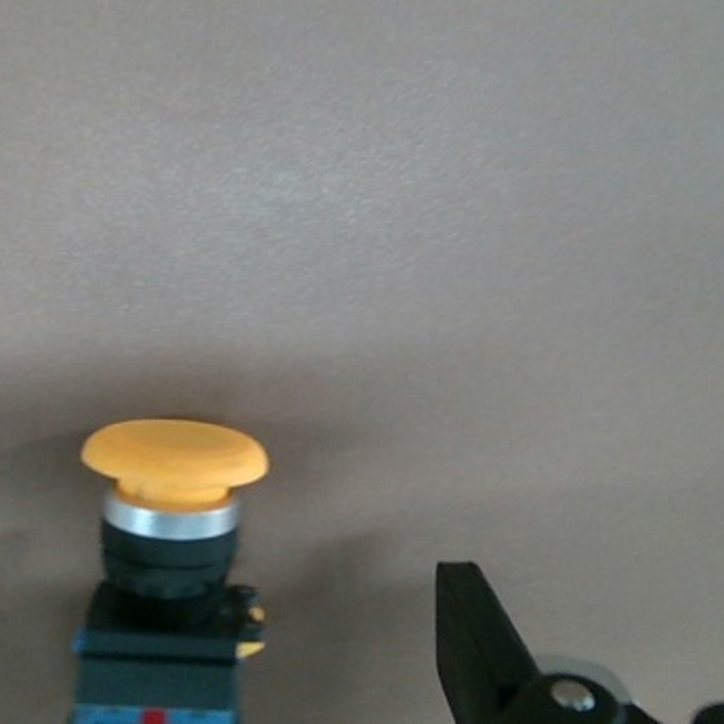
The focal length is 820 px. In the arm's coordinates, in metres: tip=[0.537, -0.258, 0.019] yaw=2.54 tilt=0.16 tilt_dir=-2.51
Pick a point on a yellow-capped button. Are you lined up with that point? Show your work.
Yellow-capped button: at (168, 464)
Going straight down, the gripper lands at: (196, 578)
Offset right in the image ≈ -0.005 m
Offset up in the image ≈ 0.023 m
Image right, in the arm's axes = (cos(yaw), sin(yaw)) = (cos(2.54), sin(2.54)) = (-0.824, 0.566)
Image up, in the arm's axes = (-sin(yaw), cos(yaw)) = (-0.566, -0.824)
Move = offset right × image right + offset up × image up = -0.005 × (-0.824, 0.566) + 0.023 × (-0.566, -0.824) = (-0.009, -0.022) m
Goal = tip + move = (0.537, -0.258) + (-0.009, -0.022) = (0.528, -0.280) m
Distance to move = √((-0.009)² + (-0.022)²) = 0.024 m
Lined up (within 0.02 m)? 0.024 ≥ 0.02, so no
